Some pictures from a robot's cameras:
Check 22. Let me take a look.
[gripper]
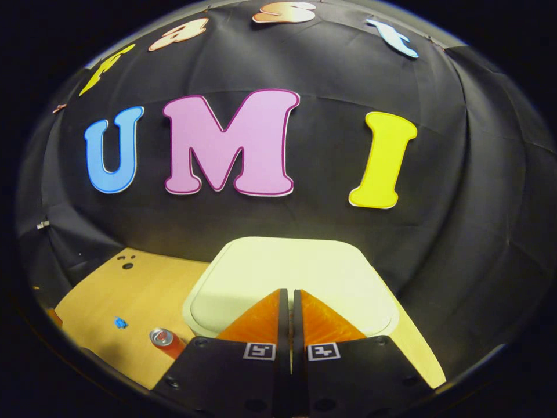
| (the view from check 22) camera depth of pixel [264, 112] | 38 cm |
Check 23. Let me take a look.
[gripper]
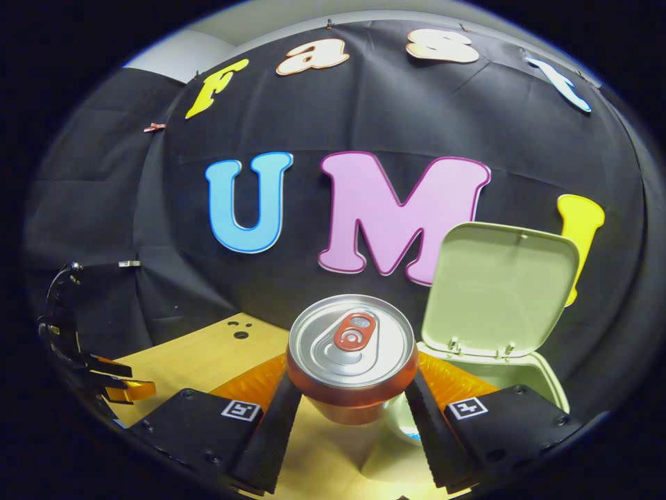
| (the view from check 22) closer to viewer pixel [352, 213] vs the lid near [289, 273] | the lid near [289, 273] |
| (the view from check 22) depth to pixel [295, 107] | 37 cm |
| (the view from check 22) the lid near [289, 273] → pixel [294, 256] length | 4 cm |
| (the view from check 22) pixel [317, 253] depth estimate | 25 cm |
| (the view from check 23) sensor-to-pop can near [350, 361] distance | 8 cm |
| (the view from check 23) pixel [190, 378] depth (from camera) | 41 cm |
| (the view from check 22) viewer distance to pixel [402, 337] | 28 cm |
